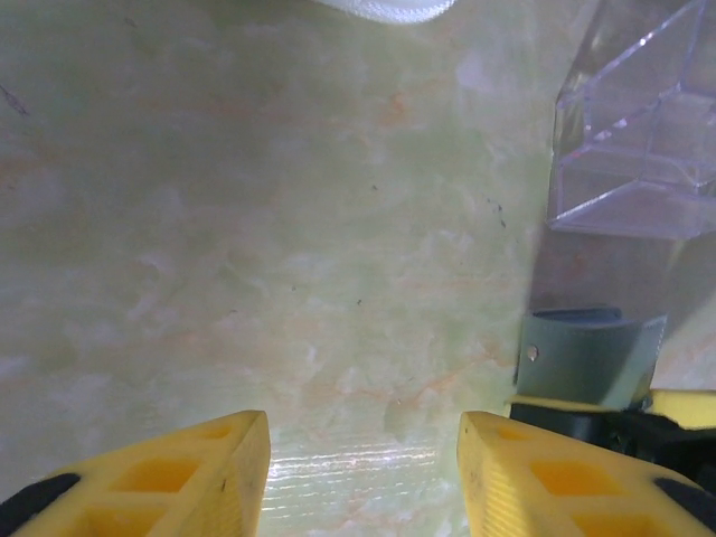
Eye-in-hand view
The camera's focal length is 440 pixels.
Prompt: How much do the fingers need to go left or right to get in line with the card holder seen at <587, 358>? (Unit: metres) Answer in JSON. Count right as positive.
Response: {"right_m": 0.101}

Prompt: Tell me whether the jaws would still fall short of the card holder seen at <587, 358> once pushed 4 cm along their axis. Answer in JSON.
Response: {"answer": true}

